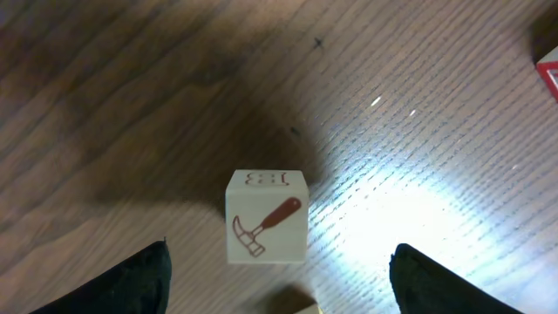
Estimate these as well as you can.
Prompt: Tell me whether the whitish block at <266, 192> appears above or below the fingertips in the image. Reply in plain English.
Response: In the image, the whitish block at <266, 192> is above the fingertips.

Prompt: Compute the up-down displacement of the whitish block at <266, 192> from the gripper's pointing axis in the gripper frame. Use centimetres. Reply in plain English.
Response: Move 1.6 centimeters up.

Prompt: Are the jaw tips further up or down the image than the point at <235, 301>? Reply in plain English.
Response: The jaw tips are further up in the image.

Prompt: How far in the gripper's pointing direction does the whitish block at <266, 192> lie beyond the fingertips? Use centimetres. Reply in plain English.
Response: 1.5 centimeters more.

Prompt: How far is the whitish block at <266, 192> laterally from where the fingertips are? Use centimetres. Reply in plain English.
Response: 0.4 centimeters to the left to line up with the whitish block at <266, 192>.

